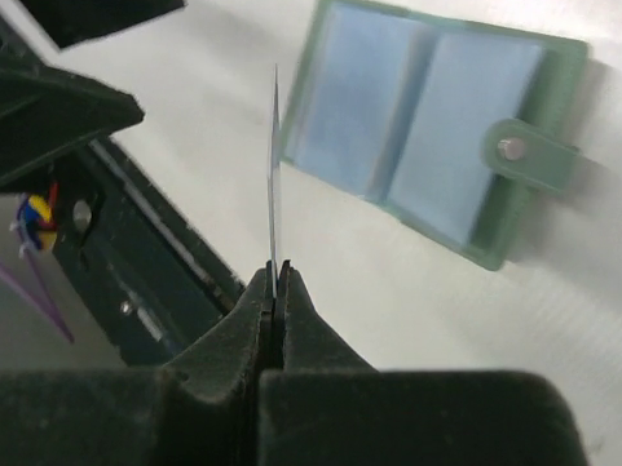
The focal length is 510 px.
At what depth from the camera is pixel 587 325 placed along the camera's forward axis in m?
0.228

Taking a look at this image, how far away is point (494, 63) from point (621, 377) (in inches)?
5.73

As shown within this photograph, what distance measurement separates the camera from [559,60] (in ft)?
0.649

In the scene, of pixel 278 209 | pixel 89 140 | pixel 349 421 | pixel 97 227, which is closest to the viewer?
pixel 349 421

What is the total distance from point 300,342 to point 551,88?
0.548 feet

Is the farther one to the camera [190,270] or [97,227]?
[97,227]

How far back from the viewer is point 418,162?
0.250 m

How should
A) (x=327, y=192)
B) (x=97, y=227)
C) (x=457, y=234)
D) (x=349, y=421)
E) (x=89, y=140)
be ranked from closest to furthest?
(x=349, y=421) < (x=89, y=140) < (x=457, y=234) < (x=327, y=192) < (x=97, y=227)

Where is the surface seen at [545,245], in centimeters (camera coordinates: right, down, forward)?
(10.8, 0.6, 23.6)

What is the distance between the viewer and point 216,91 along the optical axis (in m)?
0.357

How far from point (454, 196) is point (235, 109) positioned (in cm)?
18.3

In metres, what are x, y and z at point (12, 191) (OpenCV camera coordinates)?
(-0.292, -0.040, 0.484)

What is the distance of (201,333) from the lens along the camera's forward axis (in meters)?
0.392

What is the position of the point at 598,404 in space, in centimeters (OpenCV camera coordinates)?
(12.7, 7.6, 22.9)

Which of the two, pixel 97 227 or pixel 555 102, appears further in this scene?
pixel 97 227

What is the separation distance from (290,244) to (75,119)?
0.169 meters

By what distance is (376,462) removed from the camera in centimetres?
3.1

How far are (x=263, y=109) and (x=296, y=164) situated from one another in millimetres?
56

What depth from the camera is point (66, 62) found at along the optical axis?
0.481m

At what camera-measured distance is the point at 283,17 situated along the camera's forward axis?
1.036ft

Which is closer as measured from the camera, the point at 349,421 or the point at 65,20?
the point at 349,421

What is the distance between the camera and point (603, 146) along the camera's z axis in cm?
21.8

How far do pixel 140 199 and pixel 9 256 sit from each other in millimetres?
273
